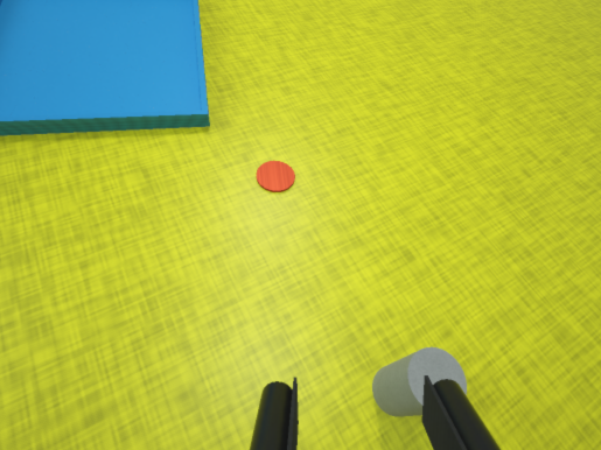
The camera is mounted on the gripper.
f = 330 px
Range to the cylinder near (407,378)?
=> 0.124 meters
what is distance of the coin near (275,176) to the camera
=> 0.222 meters
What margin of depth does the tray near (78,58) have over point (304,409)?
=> 0.102 meters
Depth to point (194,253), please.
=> 0.190 meters
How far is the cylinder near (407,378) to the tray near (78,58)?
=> 0.305 meters
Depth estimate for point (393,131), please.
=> 0.260 meters
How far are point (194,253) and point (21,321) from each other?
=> 0.083 meters
